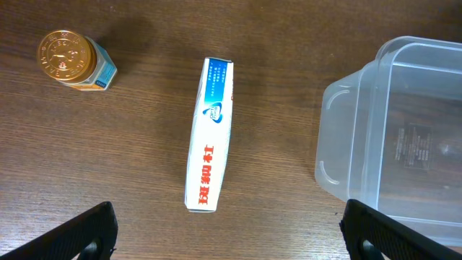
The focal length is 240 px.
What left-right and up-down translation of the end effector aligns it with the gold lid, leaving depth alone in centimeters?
left 12.3cm, up 4.8cm
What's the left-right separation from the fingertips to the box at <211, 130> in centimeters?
left 1.6cm
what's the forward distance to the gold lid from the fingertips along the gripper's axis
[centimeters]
roughly 11.0cm
